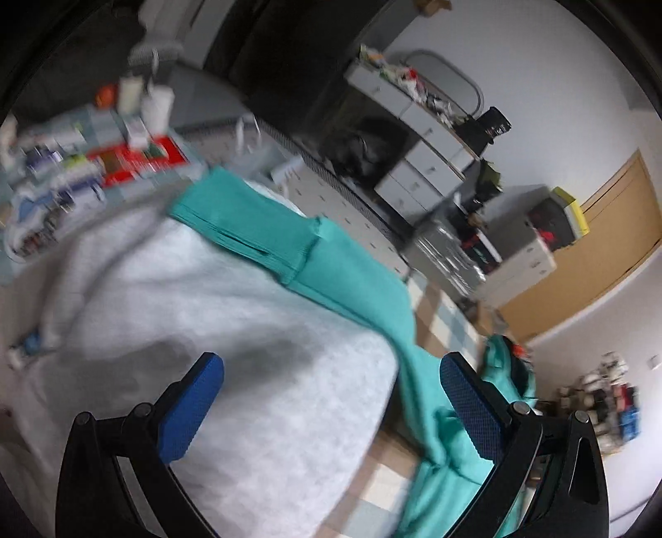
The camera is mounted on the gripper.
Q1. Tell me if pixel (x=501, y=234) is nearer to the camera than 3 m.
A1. Yes.

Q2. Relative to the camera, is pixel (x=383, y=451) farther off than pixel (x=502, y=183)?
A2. No.

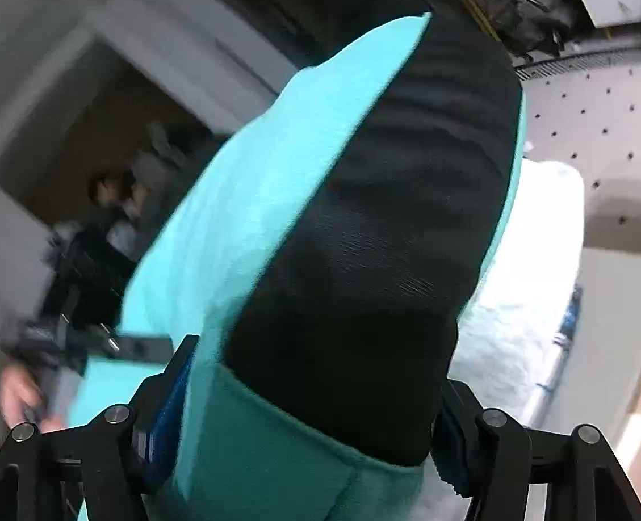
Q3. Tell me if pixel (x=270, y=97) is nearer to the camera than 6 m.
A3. Yes.

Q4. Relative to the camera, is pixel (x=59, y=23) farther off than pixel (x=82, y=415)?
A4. Yes.

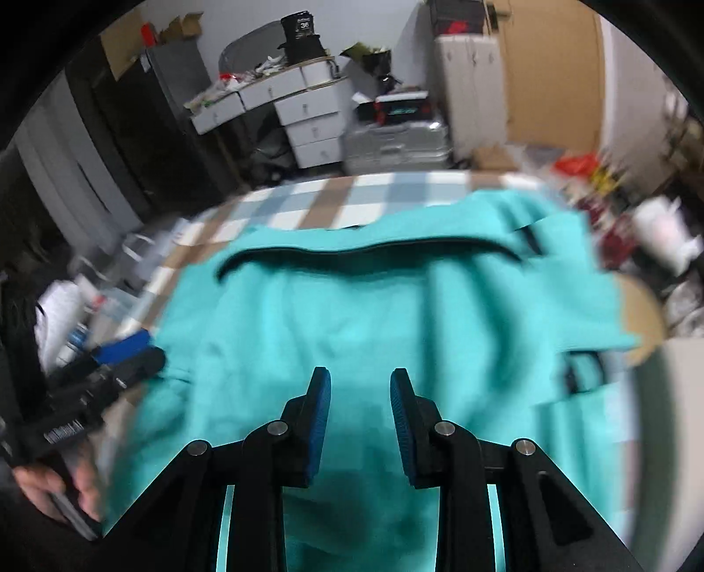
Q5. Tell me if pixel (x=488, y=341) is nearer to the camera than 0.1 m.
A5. No.

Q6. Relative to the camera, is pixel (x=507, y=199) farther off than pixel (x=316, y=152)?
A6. No.

